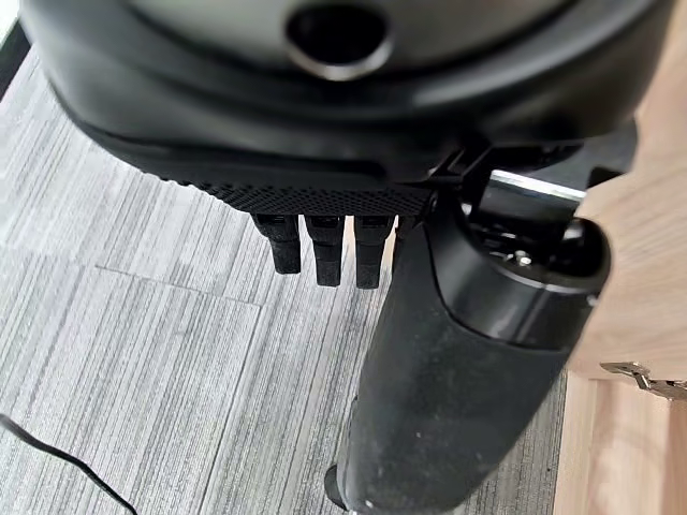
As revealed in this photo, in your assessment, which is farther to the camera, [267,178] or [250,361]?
[250,361]

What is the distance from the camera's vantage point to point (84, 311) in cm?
57.1

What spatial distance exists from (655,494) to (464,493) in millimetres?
520

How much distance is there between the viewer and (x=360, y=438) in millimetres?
79

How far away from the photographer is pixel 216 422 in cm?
51.0

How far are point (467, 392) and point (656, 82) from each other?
0.461ft

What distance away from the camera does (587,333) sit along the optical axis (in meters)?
0.34

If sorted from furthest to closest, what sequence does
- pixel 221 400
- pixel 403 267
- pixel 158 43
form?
1. pixel 221 400
2. pixel 403 267
3. pixel 158 43

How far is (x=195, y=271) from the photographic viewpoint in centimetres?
57.9

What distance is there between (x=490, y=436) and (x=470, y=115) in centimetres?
5.9

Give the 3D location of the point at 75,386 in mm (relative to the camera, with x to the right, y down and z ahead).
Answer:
(-467, 194, 538)

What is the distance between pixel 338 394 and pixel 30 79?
0.93m

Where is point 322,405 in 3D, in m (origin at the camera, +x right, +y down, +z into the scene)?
(-0.054, 0.211, 0.506)

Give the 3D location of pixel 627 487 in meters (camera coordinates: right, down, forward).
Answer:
(0.335, 0.270, 0.396)

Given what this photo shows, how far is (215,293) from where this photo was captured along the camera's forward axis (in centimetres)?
56.7

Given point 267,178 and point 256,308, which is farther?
point 256,308

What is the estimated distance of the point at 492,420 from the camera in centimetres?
6.2

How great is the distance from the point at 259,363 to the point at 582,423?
475mm

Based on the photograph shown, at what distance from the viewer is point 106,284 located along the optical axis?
0.58m

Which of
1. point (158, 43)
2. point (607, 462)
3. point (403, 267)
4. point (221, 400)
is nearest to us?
point (158, 43)

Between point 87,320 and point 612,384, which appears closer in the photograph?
point 612,384

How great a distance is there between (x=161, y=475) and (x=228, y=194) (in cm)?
58.8

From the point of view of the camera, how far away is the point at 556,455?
0.47 meters
